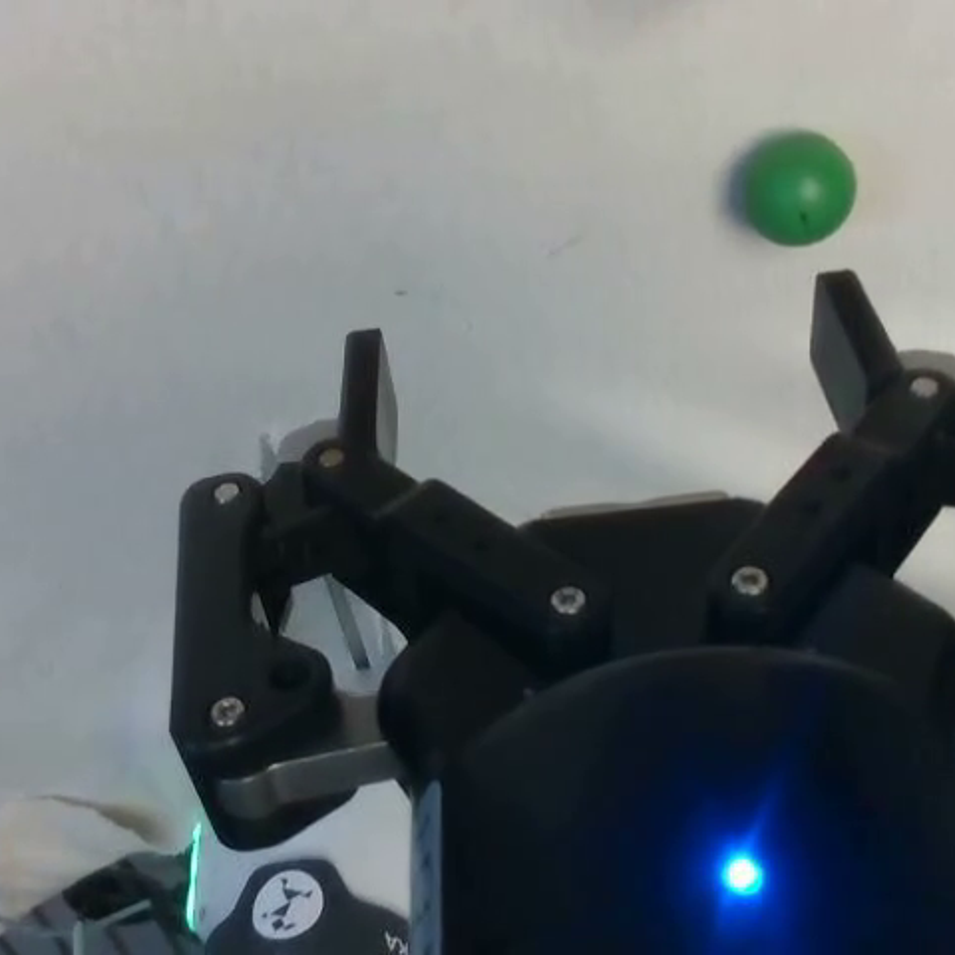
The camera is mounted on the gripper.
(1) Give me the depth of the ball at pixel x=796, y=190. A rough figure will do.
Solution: approximately 46 cm
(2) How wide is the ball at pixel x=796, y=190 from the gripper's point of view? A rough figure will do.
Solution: approximately 5 cm
